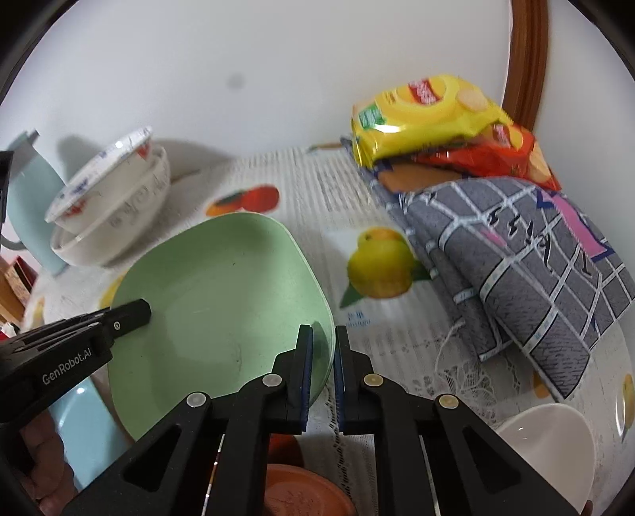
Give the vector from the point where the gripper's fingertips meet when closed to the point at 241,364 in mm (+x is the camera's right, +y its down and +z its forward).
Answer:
(-49, 19, 4)

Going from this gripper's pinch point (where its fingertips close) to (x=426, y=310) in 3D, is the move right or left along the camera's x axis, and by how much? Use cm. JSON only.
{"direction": "right", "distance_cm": 7.3}

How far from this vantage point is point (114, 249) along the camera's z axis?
0.608 feet

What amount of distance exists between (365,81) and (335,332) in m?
0.34

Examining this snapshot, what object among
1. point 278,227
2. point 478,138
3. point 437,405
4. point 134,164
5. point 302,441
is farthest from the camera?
point 478,138

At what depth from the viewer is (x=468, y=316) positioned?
0.13 m

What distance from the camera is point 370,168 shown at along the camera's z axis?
251 mm

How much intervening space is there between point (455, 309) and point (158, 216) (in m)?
0.33

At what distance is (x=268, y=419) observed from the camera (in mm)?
61

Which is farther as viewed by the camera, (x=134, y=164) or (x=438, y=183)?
(x=438, y=183)

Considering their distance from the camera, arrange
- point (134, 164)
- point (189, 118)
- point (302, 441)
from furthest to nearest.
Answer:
1. point (189, 118)
2. point (134, 164)
3. point (302, 441)

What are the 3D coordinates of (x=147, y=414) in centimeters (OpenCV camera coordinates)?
(-10.6, 8.8, 10.1)

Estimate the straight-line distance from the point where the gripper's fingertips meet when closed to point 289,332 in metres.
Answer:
0.03

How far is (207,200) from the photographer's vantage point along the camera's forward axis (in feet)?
0.84

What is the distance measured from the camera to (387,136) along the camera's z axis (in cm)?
21.6

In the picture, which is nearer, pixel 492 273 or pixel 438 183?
pixel 492 273

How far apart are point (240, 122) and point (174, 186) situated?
132 mm

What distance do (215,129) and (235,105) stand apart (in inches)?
1.79

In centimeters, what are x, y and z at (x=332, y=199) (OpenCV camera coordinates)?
(1.0, -7.2, 24.0)

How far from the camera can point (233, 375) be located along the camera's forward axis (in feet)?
0.42

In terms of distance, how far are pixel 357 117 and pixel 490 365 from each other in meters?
0.27

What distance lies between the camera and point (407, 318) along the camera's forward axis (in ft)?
0.52

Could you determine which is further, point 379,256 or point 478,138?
point 478,138

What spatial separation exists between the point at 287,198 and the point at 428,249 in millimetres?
150

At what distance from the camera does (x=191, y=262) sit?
0.16 meters

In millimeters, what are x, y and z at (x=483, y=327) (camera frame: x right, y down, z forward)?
(99, 35, 125)

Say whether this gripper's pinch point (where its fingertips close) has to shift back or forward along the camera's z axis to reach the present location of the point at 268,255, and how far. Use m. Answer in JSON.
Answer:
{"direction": "forward", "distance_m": 0.034}
